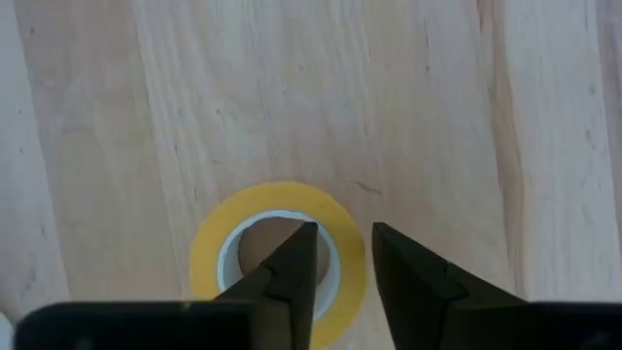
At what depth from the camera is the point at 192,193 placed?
0.13m

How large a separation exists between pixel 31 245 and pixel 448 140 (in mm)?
174

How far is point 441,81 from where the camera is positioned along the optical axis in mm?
125

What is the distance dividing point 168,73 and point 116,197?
0.05 m

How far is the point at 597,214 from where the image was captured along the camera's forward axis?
12.8 cm

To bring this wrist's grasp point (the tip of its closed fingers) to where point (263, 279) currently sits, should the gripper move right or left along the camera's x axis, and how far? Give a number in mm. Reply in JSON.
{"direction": "left", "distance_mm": 21}

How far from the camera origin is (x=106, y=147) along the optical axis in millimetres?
125

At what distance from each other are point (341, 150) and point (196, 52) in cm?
6.9

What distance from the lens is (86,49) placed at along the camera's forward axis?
124 mm

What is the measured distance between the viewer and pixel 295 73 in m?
0.12

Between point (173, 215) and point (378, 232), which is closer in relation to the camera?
point (378, 232)

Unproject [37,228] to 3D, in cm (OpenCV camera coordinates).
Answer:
(-11.2, 2.1, 12.6)

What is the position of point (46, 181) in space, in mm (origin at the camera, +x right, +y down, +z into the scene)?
(-108, 1, 126)

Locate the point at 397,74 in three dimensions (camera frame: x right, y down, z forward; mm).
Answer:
(34, -41, 125)

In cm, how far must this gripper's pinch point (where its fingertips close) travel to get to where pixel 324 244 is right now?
1.9

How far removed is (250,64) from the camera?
0.12 metres

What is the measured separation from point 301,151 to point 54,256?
0.11 meters

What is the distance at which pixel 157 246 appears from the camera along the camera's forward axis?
0.13 m

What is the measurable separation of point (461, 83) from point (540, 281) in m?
0.09

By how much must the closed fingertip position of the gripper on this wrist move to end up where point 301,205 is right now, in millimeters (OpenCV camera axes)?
(-14, -10, 0)

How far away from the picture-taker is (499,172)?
12.7 centimetres

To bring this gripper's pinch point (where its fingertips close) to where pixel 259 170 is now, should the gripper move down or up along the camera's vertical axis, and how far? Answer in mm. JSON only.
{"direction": "up", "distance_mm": 22}

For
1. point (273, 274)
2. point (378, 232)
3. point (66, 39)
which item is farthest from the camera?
point (66, 39)

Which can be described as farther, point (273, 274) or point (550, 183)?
point (550, 183)

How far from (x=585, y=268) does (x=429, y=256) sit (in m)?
0.10

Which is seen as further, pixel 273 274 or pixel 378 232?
pixel 378 232

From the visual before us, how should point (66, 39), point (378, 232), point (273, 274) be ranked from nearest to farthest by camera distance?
point (273, 274)
point (378, 232)
point (66, 39)
